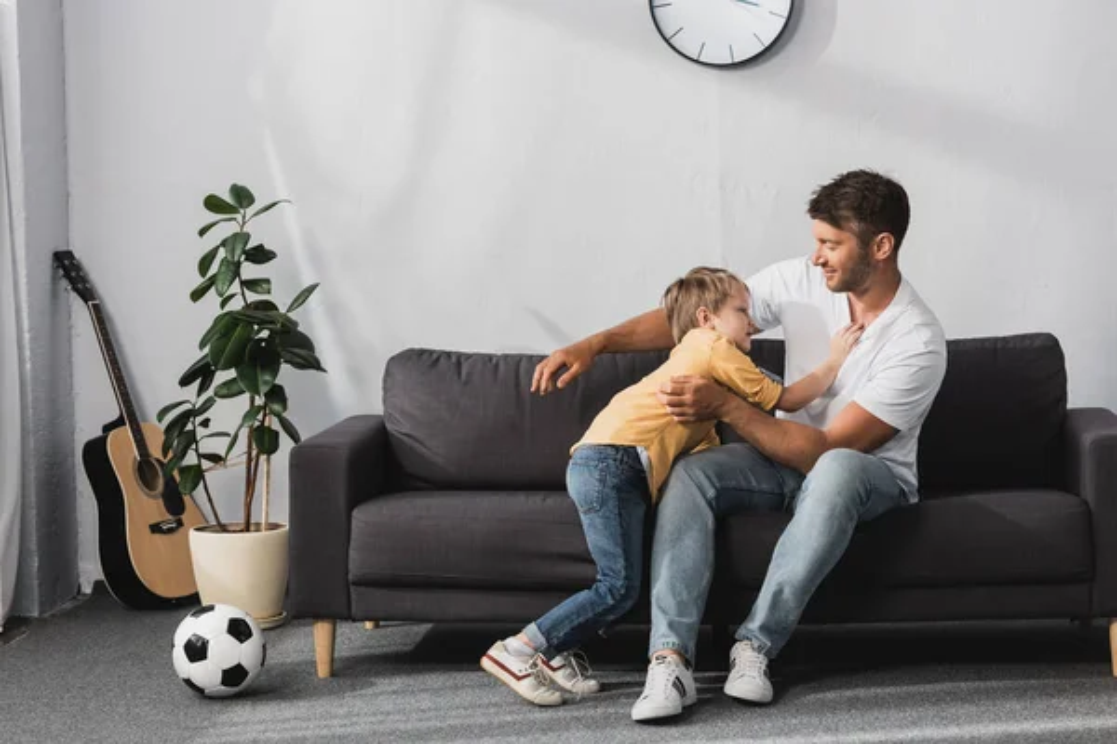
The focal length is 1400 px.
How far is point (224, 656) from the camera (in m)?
2.789
